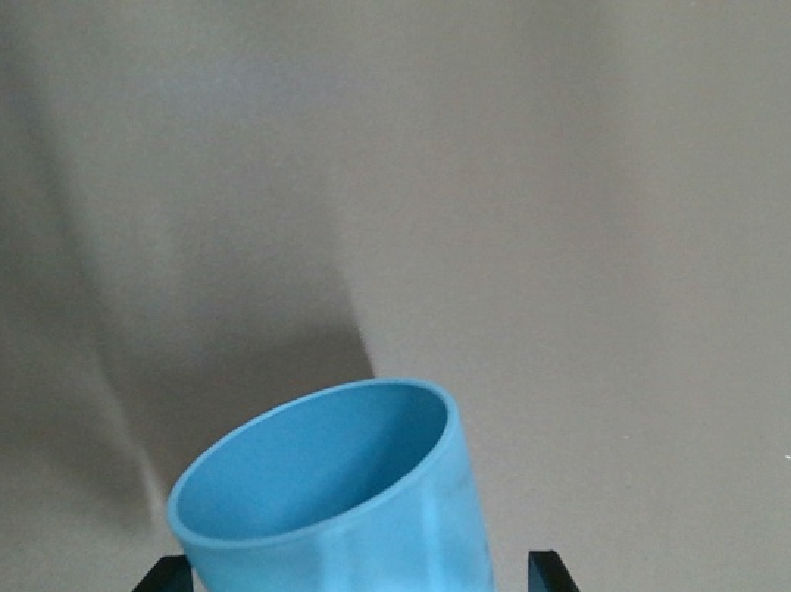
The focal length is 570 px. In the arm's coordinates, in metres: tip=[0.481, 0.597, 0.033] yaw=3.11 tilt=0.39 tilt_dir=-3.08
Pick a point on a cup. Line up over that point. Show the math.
Cup: at (366, 589)
Going straight down, the gripper lands at: (361, 561)
Gap right in the image: about -0.011 m
Gap up in the image: about 0.012 m (measured parallel to the ground, though from here the point appears below the landing spot)
Image right, in the arm's axes = (cos(yaw), sin(yaw)) = (cos(3.11), sin(3.11)) = (-1.000, 0.032)
Image up, in the arm's axes = (-sin(yaw), cos(yaw)) = (-0.032, -1.000)
Move = gap right * image right + gap up * image up = -0.011 * (-1.000, 0.032) + 0.012 * (-0.032, -1.000) = (0.011, -0.012) m
Goal = tip + move = (0.481, 0.597) + (0.011, -0.012) = (0.492, 0.585) m
Length of the move = sqrt(0.011^2 + (-0.012)^2) = 0.016 m
Lined up before the move (within 0.02 m)? 0.016 < 0.02, so yes
